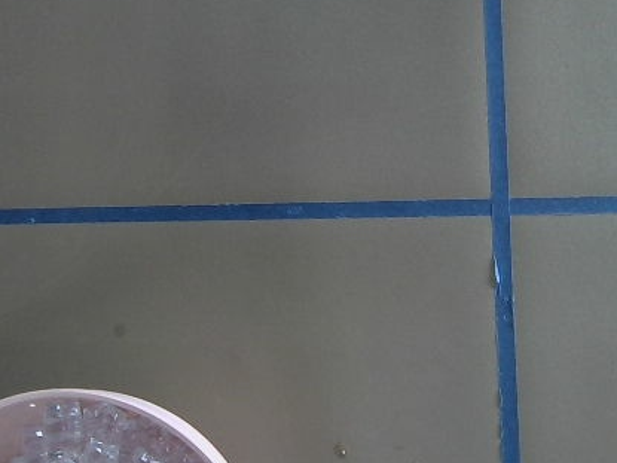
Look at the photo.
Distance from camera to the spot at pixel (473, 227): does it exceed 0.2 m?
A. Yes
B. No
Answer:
A
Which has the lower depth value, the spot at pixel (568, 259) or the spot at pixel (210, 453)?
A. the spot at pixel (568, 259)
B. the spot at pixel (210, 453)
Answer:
B
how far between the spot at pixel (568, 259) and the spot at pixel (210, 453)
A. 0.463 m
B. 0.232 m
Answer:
B
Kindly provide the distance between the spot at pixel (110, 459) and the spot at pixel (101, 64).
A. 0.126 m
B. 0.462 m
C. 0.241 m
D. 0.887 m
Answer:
C
